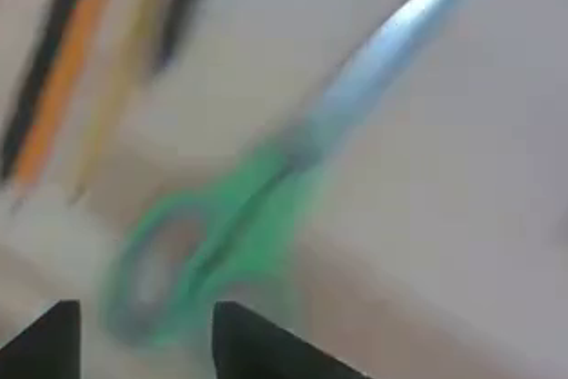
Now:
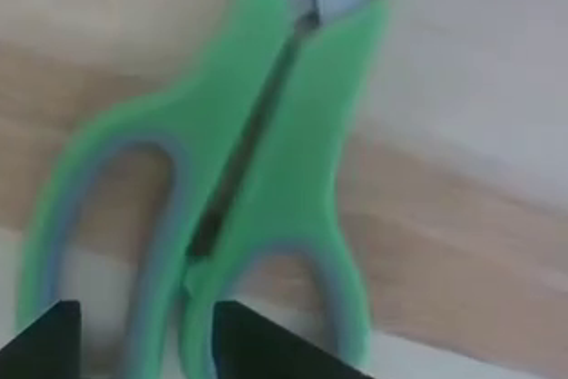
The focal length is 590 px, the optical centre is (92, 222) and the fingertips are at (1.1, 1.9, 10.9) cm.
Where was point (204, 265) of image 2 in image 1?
[212, 277]
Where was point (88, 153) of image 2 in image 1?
[164, 206]
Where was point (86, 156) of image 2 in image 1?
[163, 208]
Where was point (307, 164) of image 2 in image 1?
[271, 239]
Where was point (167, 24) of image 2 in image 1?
[215, 158]
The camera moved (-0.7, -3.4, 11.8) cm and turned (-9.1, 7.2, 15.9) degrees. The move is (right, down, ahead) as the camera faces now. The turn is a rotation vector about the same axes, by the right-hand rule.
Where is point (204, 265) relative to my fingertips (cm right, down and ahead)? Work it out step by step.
Same point in image 1: (212, 277)
Lens distortion: small
Corrected for the turn = (212, 277) rotated by (9.1, -7.2, -15.9) degrees = (135, 160)
Parallax in y = 160 - 265 = -105 px
Pixels from centre = 160 - 222 = -62 px
Depth = (focal length * move down - pixels from centre * move ahead) / parallax = (590 * (-3.4) - (-62) * 11.8) / (-105) = (-2006 - (-731.6)) / (-105) = -1274.4 / (-105) = 12.1 cm
Right of the camera = (x - centre x) * depth / focal length = (204 - 92) * 12.1 / 590 = 2.3 cm
Down from the camera = (y - centre y) * depth / focal length = (265 - 222) * 12.1 / 590 = 0.9 cm
From the fingertips = (right, down, depth) - fingertips = (2.3, 0.9, 12.1) - (1.1, 1.9, 10.9) = (1.2, -1.0, 1.2) cm
Between the fingers? no
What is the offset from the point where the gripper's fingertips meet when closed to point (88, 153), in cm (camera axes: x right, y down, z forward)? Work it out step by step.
Same point in image 1: (164, 206)
Lens distortion: small
Corrected for the turn = (164, 206) rotated by (9.1, -7.2, -15.9) degrees = (71, 103)
Parallax in y = 103 - 153 = -50 px
Pixels from centre = 103 - 222 = -119 px
Depth = (focal length * move down - pixels from centre * move ahead) / parallax = (590 * (-3.4) - (-119) * 11.8) / (-50) = (-2006 - (-1404.2)) / (-50) = -601.8 / (-50) = 12.0 cm
Right of the camera = (x - centre x) * depth / focal length = (88 - 92) * 12.0 / 590 = -0.1 cm
Down from the camera = (y - centre y) * depth / focal length = (153 - 222) * 12.0 / 590 = -1.4 cm
From the fingertips = (right, down, depth) - fingertips = (-0.1, -1.4, 12.0) - (1.1, 1.9, 10.9) = (-1.2, -3.3, 1.1) cm
Between the fingers? no
